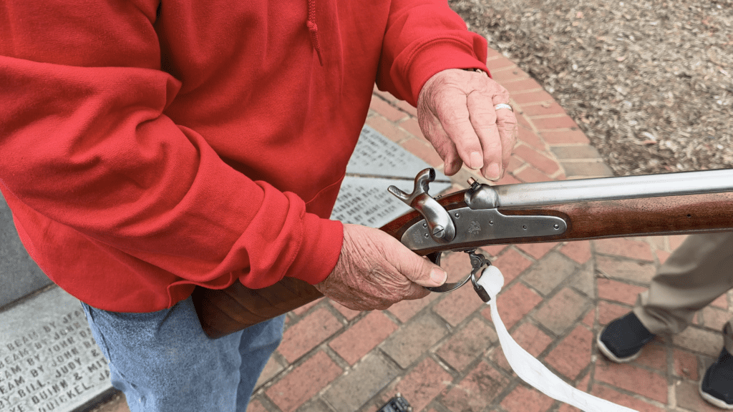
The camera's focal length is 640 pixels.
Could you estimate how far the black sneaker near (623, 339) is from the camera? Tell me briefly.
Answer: The black sneaker near (623, 339) sits about 177.2 cm away.
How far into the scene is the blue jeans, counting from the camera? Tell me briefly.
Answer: Around 101.0 cm.
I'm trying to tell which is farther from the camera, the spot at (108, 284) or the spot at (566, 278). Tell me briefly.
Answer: The spot at (566, 278) is further.
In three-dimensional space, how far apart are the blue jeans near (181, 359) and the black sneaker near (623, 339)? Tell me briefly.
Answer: Straight line: 126.3 cm.
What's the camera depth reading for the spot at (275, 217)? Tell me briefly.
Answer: It's roughly 89.9 cm from the lens.
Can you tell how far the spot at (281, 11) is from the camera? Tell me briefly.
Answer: It's about 91.4 cm away.
